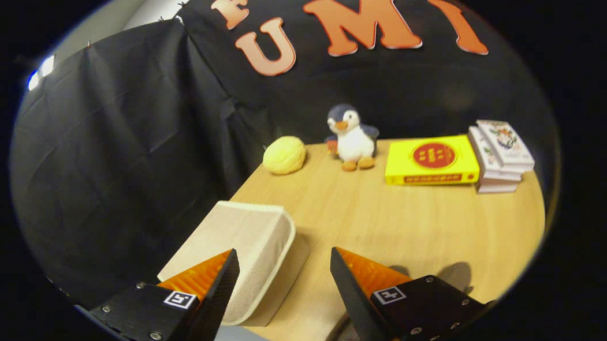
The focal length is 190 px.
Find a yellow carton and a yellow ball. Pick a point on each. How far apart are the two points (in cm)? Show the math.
Yellow carton: pixel (431, 160), depth ≈ 38.9 cm
Yellow ball: pixel (284, 156), depth ≈ 71.0 cm
Difference in the image plane ≈ 39.2 cm
Depth difference = 71.0 - 38.9 = 32.1 cm
Straight-line distance = √(difference in the image plane² + depth difference²) = √(39.2² + 32.1²) = 50.7 cm
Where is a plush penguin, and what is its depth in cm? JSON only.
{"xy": [350, 137], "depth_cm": 58.2}
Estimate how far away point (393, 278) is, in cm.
8.5
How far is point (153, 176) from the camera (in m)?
0.800
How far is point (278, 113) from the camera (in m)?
1.052
